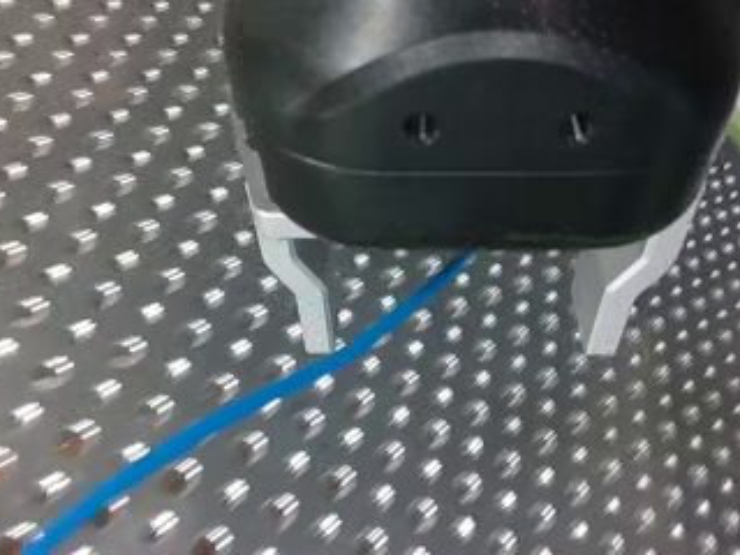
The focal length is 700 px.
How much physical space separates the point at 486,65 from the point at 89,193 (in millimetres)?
190

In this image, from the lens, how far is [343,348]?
0.236 metres

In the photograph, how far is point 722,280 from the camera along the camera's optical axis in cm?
36.0

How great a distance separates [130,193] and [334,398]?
97mm

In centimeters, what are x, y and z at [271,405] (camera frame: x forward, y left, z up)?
(21.4, 3.0, -3.9)

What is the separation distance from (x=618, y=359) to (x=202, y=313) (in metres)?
0.172

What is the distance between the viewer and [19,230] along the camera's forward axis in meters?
0.216

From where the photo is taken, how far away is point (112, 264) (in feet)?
0.724

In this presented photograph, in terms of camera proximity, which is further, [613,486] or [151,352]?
[613,486]

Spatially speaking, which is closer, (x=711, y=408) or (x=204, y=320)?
(x=204, y=320)

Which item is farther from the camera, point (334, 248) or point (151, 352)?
point (334, 248)

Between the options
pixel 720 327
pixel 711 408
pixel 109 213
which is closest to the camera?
pixel 109 213

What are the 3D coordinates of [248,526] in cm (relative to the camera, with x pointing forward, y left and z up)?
(19.0, 3.3, -6.7)

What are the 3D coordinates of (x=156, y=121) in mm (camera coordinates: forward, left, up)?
(264, 78, 57)

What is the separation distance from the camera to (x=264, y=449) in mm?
205

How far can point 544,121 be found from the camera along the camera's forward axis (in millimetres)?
78

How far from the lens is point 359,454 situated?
0.707ft

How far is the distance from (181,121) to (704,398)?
244mm

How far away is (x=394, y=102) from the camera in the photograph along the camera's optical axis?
3.01 inches

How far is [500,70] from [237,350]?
163 mm

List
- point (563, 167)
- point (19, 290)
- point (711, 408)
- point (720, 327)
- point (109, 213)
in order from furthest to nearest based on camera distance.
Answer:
point (720, 327)
point (711, 408)
point (109, 213)
point (19, 290)
point (563, 167)

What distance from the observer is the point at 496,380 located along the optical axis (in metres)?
0.256

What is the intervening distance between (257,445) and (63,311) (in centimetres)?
6.7
